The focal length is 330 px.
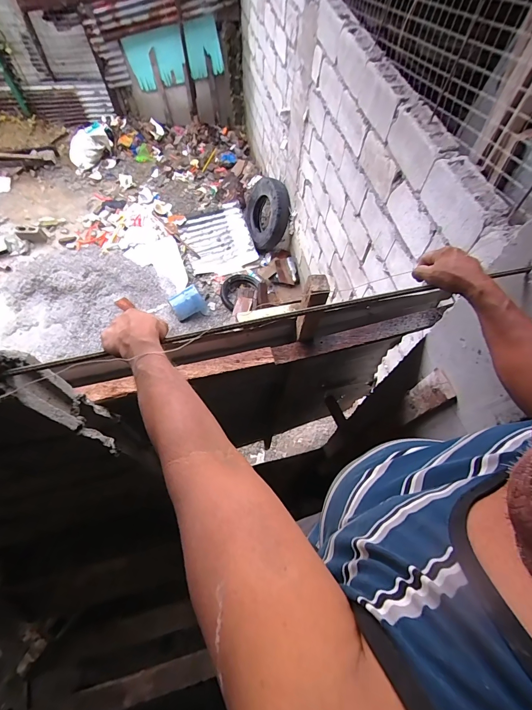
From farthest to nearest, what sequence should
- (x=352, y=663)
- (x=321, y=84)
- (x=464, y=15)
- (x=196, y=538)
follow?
(x=321, y=84) > (x=464, y=15) > (x=196, y=538) > (x=352, y=663)

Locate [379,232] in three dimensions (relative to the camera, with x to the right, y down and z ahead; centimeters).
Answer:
(65.8, -70.7, 189.2)

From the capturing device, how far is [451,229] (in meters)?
1.37

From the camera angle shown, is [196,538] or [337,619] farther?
[196,538]

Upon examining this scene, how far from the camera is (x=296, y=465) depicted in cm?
231.9

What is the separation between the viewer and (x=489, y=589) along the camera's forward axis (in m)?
0.17

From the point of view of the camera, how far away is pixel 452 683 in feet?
0.46

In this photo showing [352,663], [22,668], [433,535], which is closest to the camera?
[352,663]

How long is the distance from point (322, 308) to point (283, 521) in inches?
14.54

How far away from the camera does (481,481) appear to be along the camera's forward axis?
254 millimetres

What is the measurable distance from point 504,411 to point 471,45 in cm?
142.7

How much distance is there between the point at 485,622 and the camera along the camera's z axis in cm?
15.8

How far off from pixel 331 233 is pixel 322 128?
2.343 feet

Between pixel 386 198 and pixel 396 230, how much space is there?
187 mm

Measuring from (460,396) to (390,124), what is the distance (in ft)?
4.78

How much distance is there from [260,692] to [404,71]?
7.761 ft

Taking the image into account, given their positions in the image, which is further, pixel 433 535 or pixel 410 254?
pixel 410 254

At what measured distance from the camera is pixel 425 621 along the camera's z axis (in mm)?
166

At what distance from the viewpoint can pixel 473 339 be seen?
0.75m

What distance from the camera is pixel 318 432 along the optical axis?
8.493ft

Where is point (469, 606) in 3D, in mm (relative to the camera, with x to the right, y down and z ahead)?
(103, 128, 166)

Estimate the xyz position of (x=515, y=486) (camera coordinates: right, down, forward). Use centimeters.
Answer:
(8.0, 4.2, 10.5)

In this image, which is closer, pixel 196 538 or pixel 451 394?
pixel 196 538
